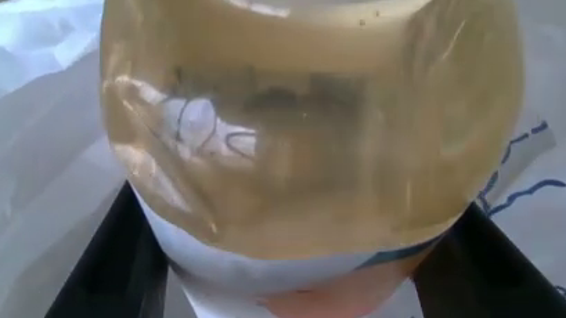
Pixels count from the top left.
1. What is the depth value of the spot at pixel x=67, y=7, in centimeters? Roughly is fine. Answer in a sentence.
The spot at pixel x=67, y=7 is at a depth of 17 centimeters.
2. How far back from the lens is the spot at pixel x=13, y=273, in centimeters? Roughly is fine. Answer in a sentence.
From the lens, the spot at pixel x=13, y=273 is about 20 centimeters away.
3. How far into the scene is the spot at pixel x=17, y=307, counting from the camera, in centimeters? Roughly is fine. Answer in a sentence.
Seen from the camera, the spot at pixel x=17, y=307 lies at a depth of 20 centimeters.
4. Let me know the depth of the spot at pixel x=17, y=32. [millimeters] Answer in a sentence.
The distance between the lens and the spot at pixel x=17, y=32 is 180 millimeters.
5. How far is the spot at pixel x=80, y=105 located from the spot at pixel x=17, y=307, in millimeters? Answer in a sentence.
The vector from the spot at pixel x=80, y=105 to the spot at pixel x=17, y=307 has a length of 99 millimeters.
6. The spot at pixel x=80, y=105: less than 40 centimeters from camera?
Yes
